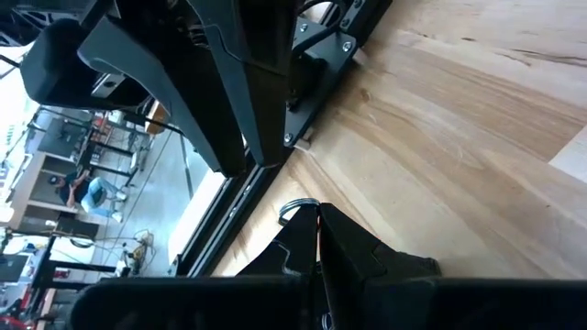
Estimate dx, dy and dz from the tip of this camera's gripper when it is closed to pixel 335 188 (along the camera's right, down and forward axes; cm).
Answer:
(2.6, 0.0, 16.1)

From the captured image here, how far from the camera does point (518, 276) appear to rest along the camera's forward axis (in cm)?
15.0

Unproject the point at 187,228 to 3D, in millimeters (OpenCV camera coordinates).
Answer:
(-182, 104, 501)

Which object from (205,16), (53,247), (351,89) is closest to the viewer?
(205,16)

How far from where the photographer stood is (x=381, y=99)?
260mm

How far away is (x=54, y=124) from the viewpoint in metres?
4.352

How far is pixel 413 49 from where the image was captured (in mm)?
249

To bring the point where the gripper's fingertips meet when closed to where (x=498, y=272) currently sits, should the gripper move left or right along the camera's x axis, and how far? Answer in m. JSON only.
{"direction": "right", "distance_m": 0.099}

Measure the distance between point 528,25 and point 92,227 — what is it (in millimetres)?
5610

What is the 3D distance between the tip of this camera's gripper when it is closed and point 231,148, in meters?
0.045

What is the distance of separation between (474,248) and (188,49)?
182 millimetres

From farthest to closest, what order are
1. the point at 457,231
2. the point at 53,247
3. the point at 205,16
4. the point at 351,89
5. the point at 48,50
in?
the point at 53,247 > the point at 351,89 > the point at 457,231 > the point at 48,50 > the point at 205,16

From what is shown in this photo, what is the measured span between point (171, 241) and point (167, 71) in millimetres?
521

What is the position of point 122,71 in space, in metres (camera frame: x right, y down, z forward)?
(-0.070, -0.039, 0.120)

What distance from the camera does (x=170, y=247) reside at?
548mm

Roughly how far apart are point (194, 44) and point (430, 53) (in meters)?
0.189

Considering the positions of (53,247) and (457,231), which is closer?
(457,231)

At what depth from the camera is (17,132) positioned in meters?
4.070

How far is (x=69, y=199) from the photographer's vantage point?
173.83 inches

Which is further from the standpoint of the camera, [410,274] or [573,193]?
[573,193]

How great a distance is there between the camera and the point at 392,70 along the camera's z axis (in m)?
0.260

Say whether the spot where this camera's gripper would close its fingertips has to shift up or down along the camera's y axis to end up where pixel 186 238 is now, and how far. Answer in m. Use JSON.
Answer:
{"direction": "down", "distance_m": 0.097}

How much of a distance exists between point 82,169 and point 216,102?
551.5cm

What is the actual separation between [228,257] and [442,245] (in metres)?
0.272

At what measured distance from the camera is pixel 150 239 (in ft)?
11.109

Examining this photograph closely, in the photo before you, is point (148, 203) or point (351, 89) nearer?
point (351, 89)

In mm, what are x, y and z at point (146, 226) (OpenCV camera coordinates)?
(-1850, 740, 3667)
